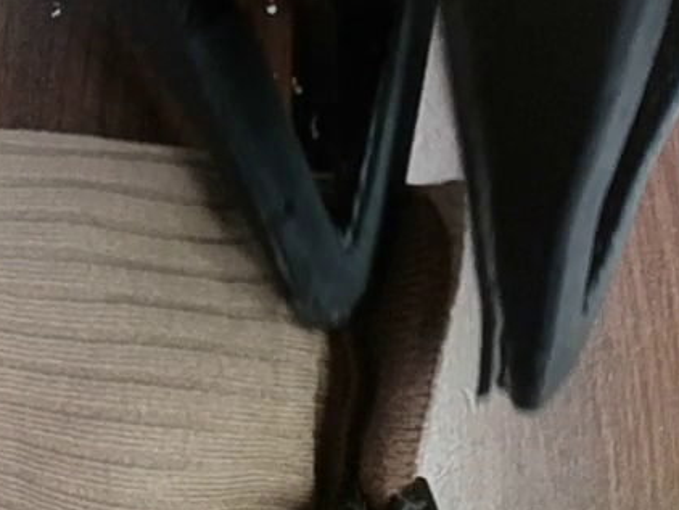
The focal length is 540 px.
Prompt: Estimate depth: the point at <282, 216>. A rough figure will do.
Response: 82 mm.

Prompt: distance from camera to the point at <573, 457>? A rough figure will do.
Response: The point at <573, 457> sits about 121 mm away.

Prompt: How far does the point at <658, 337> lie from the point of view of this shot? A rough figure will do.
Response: The point at <658, 337> sits about 137 mm away.

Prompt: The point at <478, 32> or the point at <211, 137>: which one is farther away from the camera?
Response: Looks like the point at <211, 137>.

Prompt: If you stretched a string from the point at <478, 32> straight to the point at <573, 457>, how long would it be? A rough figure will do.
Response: About 117 mm apart.

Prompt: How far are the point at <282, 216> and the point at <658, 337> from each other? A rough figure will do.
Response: 119 mm

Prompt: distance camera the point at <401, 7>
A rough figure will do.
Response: About 94 mm from the camera.

